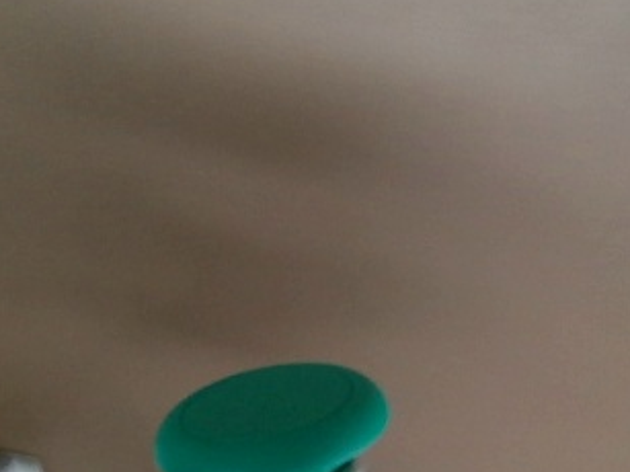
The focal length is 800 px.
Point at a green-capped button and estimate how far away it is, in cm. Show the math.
Position in the image: (263, 438)
Edges: (160, 465), (385, 409)
Size in the image = √((385 - 160)² + (465 - 409)²) = 232 px
True size ≈ 3.9 cm
Distance = focal length · true size / size in the image = 800 · 3.9 / 232 = 13.4 cm
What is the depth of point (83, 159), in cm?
37.6
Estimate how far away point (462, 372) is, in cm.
41.8
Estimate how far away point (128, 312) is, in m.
0.404
